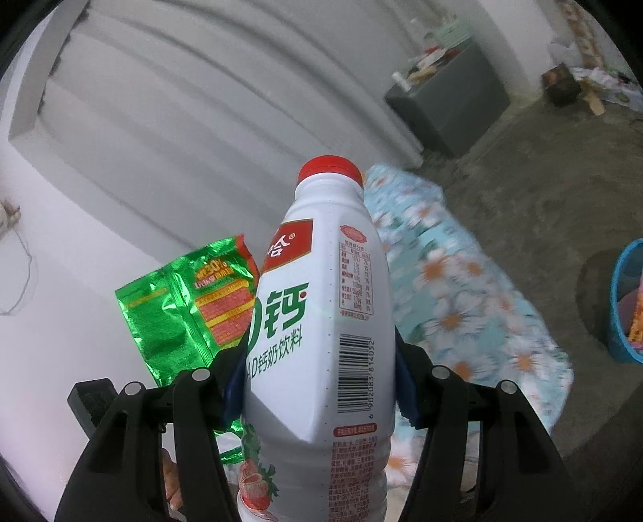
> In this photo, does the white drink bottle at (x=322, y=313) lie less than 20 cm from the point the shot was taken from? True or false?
True
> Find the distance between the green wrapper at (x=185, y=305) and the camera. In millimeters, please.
220 mm
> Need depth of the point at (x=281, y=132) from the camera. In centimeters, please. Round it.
105 cm
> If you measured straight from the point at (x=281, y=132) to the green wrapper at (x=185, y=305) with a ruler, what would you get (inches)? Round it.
42 in
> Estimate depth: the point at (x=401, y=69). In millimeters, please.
975 mm
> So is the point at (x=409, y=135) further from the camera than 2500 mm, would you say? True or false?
False
